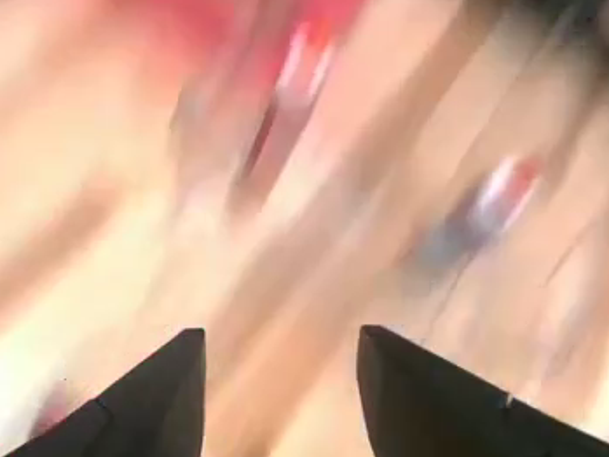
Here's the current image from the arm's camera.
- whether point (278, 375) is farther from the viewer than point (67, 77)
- no
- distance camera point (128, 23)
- ~0.478 m
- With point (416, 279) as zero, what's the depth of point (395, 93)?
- ~0.100 m
